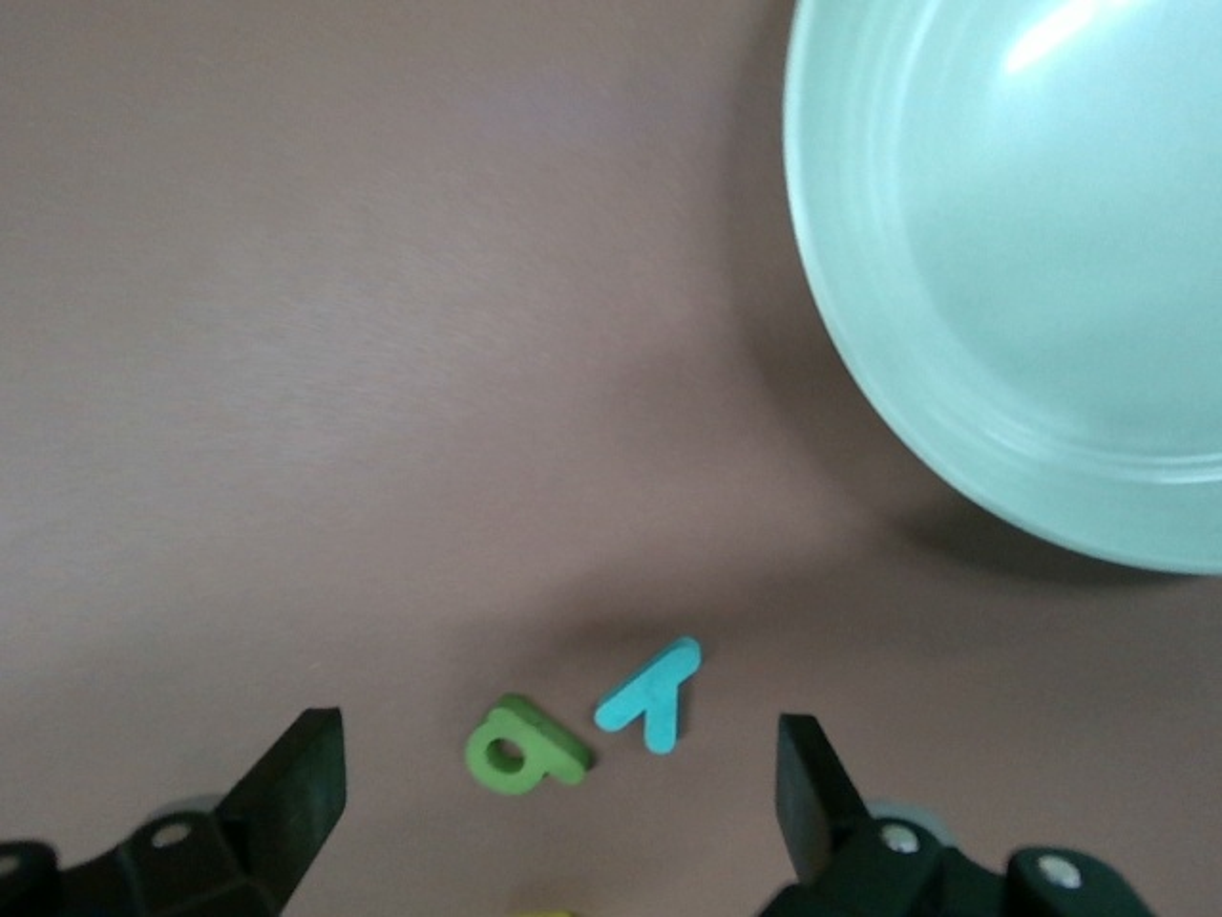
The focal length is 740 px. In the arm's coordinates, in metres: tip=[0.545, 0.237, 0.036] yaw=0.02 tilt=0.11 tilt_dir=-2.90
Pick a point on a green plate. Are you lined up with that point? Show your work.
Green plate: at (1014, 289)
Spot straight below the gripper: (593, 650)
Error right in the image ≈ 0.104 m
Error up in the image ≈ 0.097 m
Image right, in the arm's axes = (cos(yaw), sin(yaw)) = (cos(0.02), sin(0.02)) = (1.000, 0.020)
Image up, in the arm's axes = (-sin(yaw), cos(yaw)) = (-0.020, 1.000)
Move = error right · image right + error up · image up = 0.104 · (1.000, 0.020) + 0.097 · (-0.020, 1.000) = (0.102, 0.099) m
Target = tip + move = (0.545, 0.237) + (0.102, 0.099) = (0.647, 0.336) m
Length of the move = √(0.102² + 0.099²) = 0.142 m
Lined up (within 0.02 m)? 0.142 ≥ 0.02, so no
